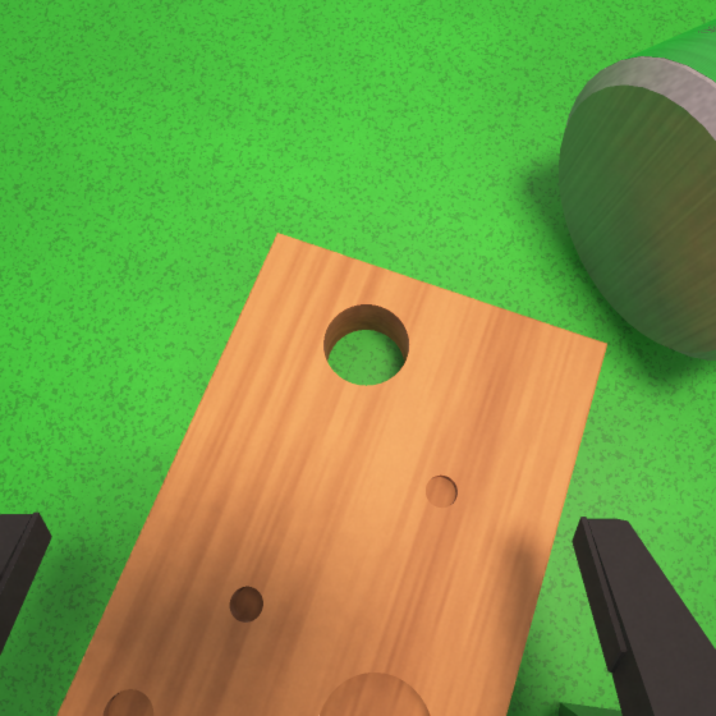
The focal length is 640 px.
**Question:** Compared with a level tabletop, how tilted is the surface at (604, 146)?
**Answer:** roughly 90 degrees

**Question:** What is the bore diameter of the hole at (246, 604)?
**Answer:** roughly 8 millimeters

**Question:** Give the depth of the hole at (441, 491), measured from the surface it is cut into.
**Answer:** roughly 4 millimeters

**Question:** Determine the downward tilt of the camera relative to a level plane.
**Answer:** roughly 73 degrees

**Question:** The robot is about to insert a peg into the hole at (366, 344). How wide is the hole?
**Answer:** roughly 22 millimeters

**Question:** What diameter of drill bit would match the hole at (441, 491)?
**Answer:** roughly 8 millimeters

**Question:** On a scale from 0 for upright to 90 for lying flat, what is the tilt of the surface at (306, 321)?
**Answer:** roughly 90 degrees

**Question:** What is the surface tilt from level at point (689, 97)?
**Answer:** roughly 48 degrees

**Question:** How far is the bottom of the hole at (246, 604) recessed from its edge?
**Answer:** roughly 8 millimeters

